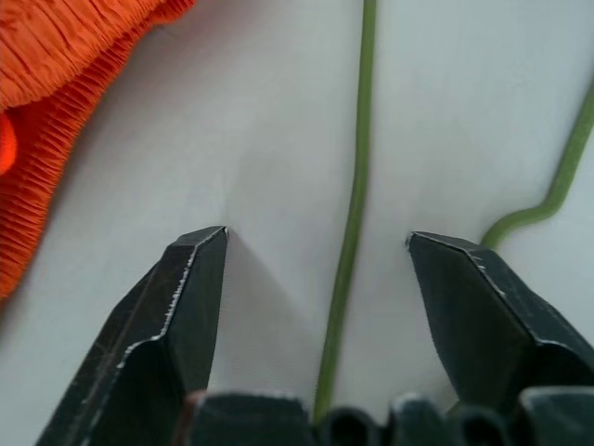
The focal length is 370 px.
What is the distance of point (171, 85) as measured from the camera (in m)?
0.113

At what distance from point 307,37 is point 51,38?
0.230 ft

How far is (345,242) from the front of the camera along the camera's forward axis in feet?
0.346

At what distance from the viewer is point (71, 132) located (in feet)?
0.330

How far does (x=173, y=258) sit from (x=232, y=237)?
3.5cm

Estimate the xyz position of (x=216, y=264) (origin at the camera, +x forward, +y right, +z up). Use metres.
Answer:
(0.089, -0.018, -0.010)

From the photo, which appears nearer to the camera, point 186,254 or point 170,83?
point 186,254

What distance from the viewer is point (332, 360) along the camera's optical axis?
0.326 ft

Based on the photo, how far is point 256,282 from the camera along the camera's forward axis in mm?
103

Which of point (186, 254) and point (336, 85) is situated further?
point (336, 85)

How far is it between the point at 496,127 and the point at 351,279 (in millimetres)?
63

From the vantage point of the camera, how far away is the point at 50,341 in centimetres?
10.2

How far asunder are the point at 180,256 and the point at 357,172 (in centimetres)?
5.9

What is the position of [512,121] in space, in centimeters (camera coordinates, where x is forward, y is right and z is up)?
(11.0, 6.7, 3.0)

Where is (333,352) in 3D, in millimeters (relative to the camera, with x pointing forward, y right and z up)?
(100, 11, -36)

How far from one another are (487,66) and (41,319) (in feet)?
0.502

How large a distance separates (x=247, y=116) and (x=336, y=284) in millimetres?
57

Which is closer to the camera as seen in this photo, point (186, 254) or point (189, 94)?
point (186, 254)

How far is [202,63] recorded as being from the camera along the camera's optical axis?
0.114m

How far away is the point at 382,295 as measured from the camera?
0.103 m

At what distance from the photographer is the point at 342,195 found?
4.22 inches
